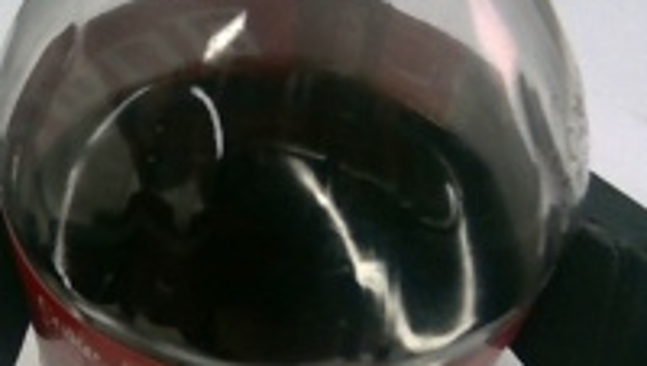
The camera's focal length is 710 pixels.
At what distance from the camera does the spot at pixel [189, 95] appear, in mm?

About 66 millimeters.

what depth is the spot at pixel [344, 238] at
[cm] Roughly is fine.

About 7 centimeters.

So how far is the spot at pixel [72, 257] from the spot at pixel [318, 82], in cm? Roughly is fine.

About 3 centimeters.

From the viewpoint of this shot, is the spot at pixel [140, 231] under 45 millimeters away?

Nope.

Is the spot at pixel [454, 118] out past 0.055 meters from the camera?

Yep.

